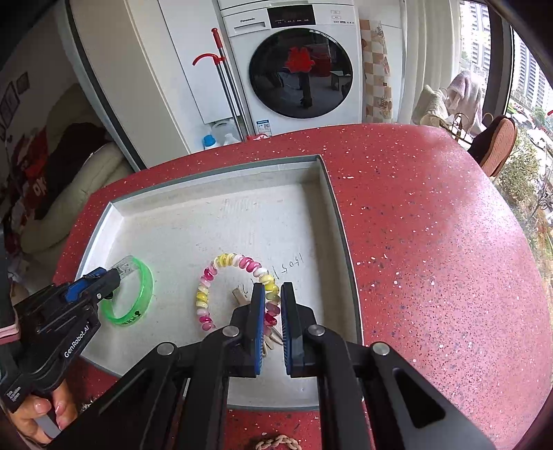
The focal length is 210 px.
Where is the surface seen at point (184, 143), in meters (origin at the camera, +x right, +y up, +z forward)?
(-0.377, 0.405, 0.815)

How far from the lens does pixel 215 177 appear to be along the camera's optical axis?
0.730 feet

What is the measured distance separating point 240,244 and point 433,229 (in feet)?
0.63

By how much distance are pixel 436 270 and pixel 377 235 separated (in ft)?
0.22

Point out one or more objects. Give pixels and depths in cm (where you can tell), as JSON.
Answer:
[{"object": "beige hair clip", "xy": [238, 294], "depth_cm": 15.8}, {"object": "pink-and-yellow beaded bracelet", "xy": [224, 263]}, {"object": "shallow grey tray", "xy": [214, 169]}, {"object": "table", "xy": [432, 242], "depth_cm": 15.9}, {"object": "green bangle", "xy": [145, 287]}, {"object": "brown braided bracelet", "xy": [276, 441]}]

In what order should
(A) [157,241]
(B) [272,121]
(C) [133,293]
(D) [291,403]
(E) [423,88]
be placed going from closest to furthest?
(D) [291,403] → (C) [133,293] → (A) [157,241] → (E) [423,88] → (B) [272,121]

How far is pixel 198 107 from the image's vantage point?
3.097 feet

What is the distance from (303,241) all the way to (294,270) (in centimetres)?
2.9

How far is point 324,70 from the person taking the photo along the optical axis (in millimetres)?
749

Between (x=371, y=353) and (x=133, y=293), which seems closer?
(x=371, y=353)

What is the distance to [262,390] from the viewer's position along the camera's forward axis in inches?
4.77

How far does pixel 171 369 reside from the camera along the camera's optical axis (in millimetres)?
54

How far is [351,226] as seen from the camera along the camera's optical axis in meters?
0.19

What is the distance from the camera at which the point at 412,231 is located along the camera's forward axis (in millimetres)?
171

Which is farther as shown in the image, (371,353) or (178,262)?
(178,262)

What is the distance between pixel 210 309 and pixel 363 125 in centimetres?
33.2

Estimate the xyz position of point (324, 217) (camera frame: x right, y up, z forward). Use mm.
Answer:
(50, 17, 192)

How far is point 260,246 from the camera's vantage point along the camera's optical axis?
0.624 ft
